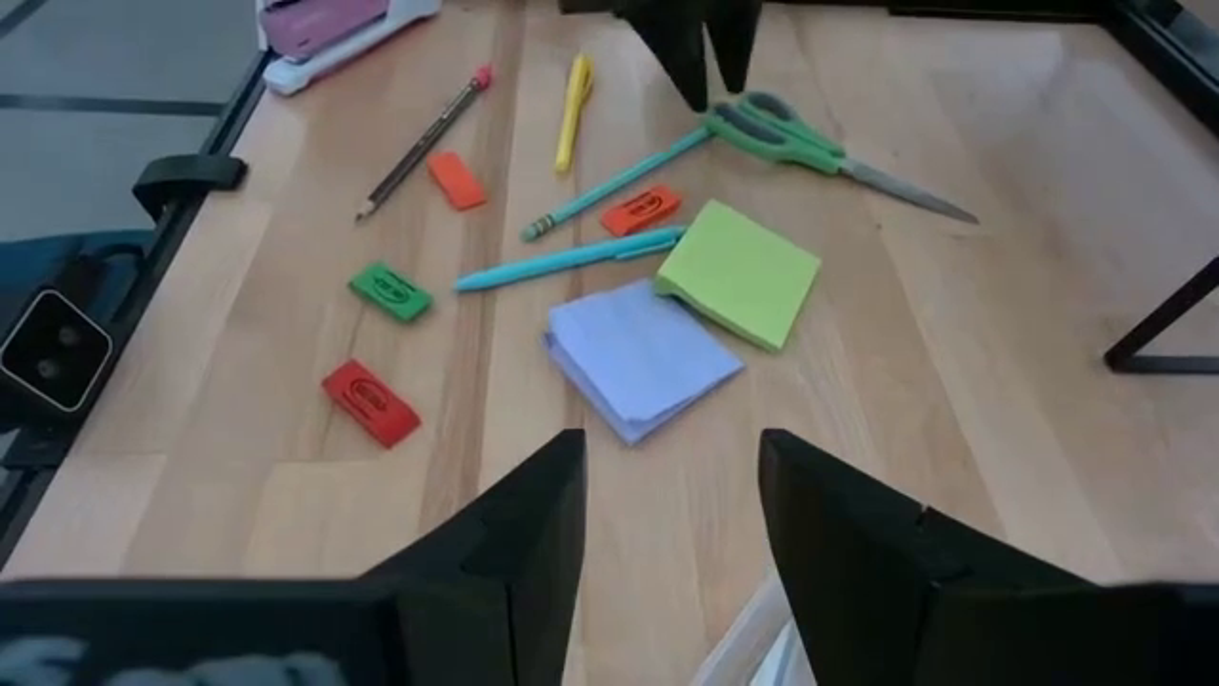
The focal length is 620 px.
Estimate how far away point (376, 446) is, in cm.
28.1
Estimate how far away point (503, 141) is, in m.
0.419
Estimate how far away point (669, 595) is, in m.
0.248
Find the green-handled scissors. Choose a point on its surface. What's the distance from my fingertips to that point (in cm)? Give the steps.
Where the fingertips would meet: at (671, 451), depth ≈ 10.9 cm
Green-handled scissors: at (759, 124), depth ≈ 42.3 cm
Ahead = object depth − fingertip depth = 42.3 − 10.9 = 31.4 cm
Right of the fingertips ≈ 9.1 cm
Down from the fingertips ≈ -17.1 cm
Distance = √(ahead² + right² + down²) = √(31.4² + 9.1² + (-17.1)²) = 36.9 cm
